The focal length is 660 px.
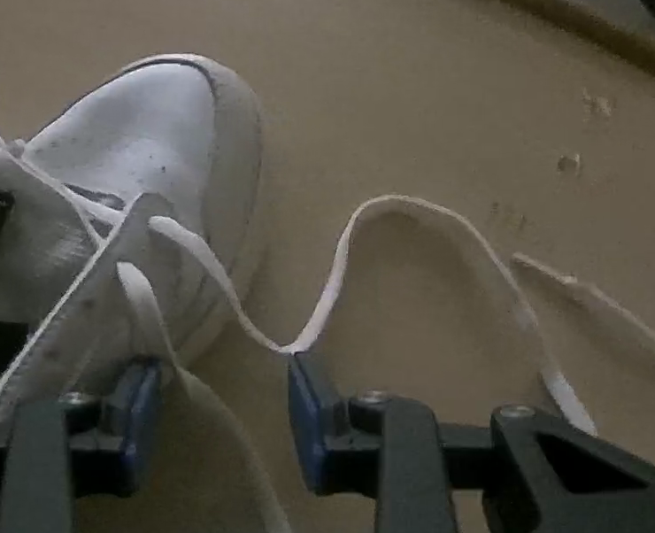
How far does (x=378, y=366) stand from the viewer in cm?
21.1

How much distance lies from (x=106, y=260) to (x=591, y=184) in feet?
0.60

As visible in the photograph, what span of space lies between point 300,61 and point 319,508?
6.78 inches

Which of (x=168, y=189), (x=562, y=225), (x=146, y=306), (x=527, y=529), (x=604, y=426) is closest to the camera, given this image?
(x=527, y=529)

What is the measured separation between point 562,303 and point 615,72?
117 mm

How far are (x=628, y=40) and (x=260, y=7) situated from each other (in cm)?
16.9

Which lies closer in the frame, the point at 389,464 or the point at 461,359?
the point at 389,464

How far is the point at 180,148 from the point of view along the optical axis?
18.5cm

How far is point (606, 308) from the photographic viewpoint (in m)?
0.22

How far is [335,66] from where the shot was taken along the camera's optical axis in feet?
0.86

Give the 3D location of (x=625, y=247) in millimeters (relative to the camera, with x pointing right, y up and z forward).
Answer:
(113, 5, 232)

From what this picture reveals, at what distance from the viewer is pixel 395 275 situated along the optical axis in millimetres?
224

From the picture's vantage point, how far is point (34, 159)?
18.2cm

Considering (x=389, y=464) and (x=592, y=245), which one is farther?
(x=592, y=245)

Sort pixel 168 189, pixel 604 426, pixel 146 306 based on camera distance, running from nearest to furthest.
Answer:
pixel 146 306
pixel 168 189
pixel 604 426

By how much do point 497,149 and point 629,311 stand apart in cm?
8.0

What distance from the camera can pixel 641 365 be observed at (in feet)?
0.70

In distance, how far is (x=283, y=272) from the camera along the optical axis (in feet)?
0.73

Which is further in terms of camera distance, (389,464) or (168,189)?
(168,189)

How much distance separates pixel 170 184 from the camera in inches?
6.99

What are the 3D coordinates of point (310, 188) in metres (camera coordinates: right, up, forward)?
(-0.006, 0.028, 0.237)

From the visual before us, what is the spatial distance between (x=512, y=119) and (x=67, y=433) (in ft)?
0.70

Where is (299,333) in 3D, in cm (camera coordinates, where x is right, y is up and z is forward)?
(-0.9, -2.2, 21.4)
